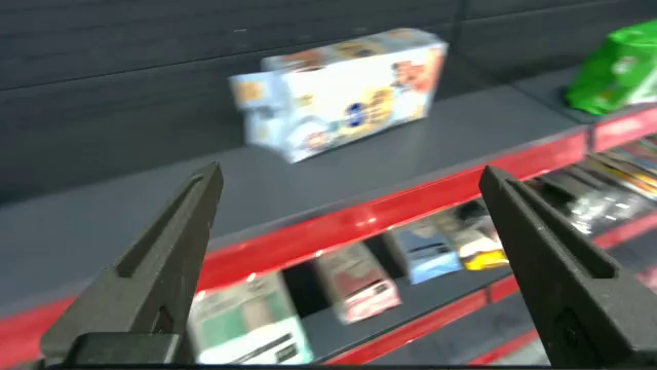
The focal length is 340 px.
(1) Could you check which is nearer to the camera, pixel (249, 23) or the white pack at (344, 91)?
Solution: The white pack at (344, 91)
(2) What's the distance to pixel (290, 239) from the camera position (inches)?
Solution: 13.4 in
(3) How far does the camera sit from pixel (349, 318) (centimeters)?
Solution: 64.8 cm
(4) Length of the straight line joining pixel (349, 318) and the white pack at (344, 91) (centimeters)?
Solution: 45.6 cm
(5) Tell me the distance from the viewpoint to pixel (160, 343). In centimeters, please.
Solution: 6.4 cm
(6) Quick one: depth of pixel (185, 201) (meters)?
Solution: 0.107 m
